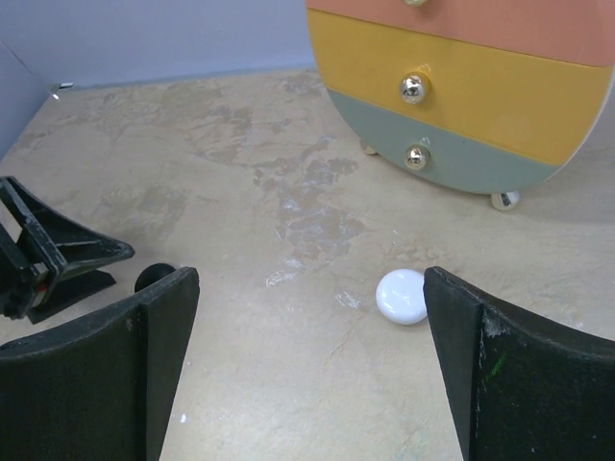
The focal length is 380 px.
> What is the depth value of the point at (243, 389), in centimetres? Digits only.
33.5
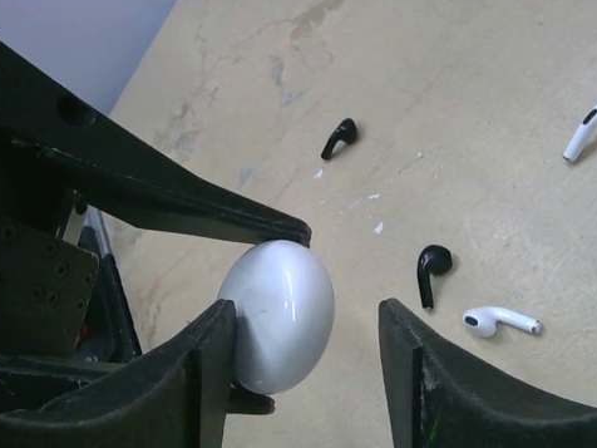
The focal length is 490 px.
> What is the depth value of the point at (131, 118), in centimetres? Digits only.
61.3
